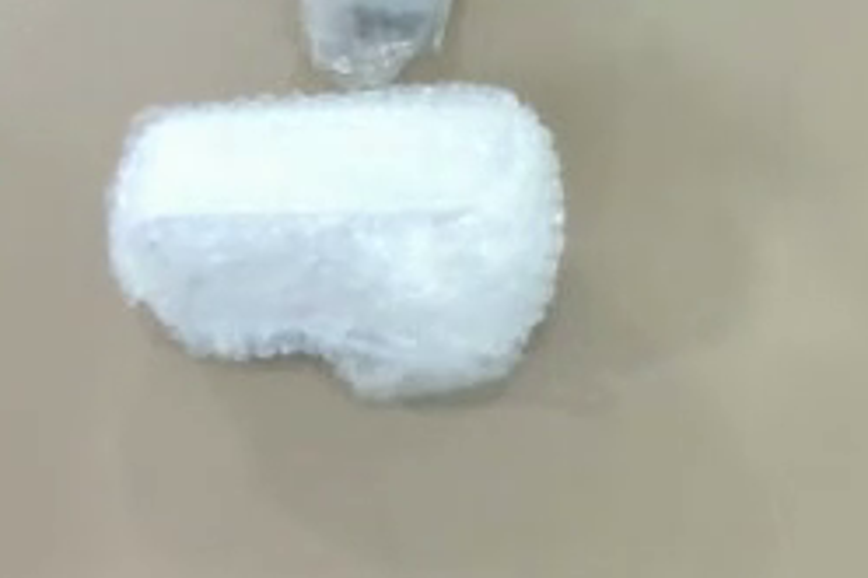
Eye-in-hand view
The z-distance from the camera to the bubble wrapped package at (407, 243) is 15.8 inches.
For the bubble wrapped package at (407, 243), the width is 3.8 inches.
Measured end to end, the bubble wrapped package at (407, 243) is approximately 6.0 inches.
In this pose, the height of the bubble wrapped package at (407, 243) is 3.4 inches.
